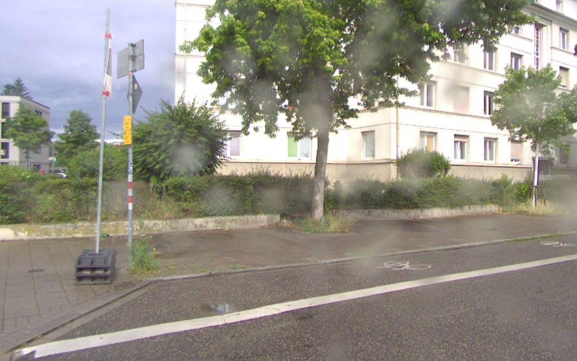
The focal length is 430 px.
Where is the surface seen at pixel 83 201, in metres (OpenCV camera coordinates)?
(-4.46, 0.43, 9.23)

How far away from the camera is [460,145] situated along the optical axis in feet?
93.4

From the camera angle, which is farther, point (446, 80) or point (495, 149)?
point (495, 149)

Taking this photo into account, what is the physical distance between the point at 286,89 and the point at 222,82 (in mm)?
2401

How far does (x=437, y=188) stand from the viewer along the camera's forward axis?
605 inches

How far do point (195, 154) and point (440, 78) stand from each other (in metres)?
18.3

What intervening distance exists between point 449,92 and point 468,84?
212 centimetres

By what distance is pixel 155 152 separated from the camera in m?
13.7

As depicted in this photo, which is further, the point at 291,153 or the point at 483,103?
the point at 483,103

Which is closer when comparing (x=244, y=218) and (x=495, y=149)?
(x=244, y=218)

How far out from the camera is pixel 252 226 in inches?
434

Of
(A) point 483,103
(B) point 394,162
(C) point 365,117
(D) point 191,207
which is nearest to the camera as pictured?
(D) point 191,207

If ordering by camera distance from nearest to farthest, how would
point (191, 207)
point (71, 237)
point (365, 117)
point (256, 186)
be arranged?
point (71, 237)
point (191, 207)
point (256, 186)
point (365, 117)

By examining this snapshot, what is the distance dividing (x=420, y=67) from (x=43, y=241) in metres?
8.63

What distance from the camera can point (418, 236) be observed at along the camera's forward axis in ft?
33.9

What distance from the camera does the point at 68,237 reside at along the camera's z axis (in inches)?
348

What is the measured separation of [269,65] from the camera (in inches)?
360

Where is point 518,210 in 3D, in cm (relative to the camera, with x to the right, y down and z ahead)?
(874, 110, 1645)

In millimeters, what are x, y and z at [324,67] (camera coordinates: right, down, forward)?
(747, -2267, 8899)

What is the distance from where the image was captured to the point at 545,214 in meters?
15.5

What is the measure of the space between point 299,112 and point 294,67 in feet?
11.1

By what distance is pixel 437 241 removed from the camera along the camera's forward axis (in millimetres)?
9491

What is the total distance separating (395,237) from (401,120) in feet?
51.1
